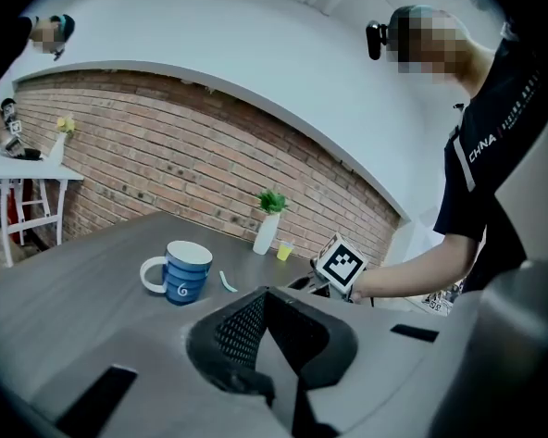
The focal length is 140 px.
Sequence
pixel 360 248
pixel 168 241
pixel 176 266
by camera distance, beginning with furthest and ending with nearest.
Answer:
pixel 360 248 > pixel 168 241 > pixel 176 266

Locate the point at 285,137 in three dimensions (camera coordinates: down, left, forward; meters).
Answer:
(-0.467, -0.068, 0.734)

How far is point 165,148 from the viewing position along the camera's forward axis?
55.1cm

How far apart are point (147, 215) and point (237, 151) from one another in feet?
1.705

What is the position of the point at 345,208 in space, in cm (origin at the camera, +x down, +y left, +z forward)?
(-7.5, -52.1, 95.3)

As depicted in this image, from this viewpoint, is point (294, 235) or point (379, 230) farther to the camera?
point (379, 230)

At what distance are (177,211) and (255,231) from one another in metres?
0.427

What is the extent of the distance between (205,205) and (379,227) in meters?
1.410

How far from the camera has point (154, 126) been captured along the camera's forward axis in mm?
505

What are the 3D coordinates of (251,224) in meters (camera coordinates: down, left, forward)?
(0.030, 0.124, 0.756)

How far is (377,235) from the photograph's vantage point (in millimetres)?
1141

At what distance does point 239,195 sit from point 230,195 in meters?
0.043

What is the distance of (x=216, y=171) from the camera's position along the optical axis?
65.5 cm

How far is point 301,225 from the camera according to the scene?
855 mm

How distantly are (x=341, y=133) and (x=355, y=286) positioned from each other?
2.591 ft

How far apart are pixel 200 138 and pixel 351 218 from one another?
1.107 metres

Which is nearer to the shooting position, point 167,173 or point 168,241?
point 168,241

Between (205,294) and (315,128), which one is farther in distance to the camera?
(315,128)

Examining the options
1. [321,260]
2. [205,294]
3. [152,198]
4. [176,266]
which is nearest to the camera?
[176,266]

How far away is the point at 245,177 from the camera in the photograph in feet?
2.319

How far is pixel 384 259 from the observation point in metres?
1.277

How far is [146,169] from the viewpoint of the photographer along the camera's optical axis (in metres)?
0.535

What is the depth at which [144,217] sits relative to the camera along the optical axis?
425mm
